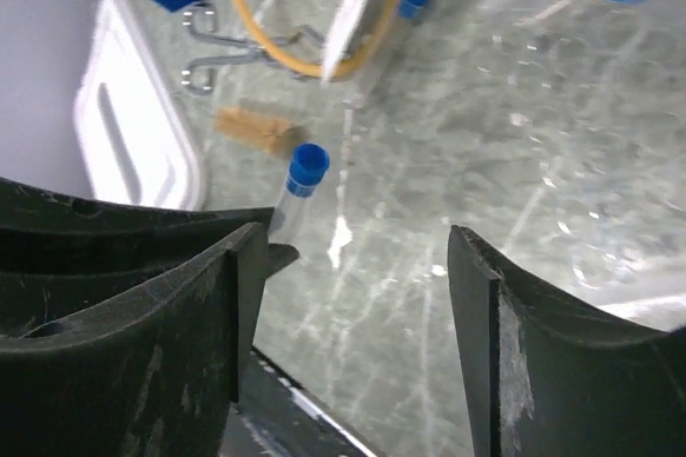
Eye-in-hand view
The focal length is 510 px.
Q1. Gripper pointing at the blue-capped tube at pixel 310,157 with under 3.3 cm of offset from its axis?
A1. Yes.

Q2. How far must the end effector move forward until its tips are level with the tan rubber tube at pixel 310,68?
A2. About 18.3 cm.

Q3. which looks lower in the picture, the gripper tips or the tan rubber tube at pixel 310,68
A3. The gripper tips.

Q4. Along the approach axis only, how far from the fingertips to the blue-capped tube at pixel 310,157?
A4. About 3.9 cm.

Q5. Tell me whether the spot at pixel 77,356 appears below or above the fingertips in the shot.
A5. Below.

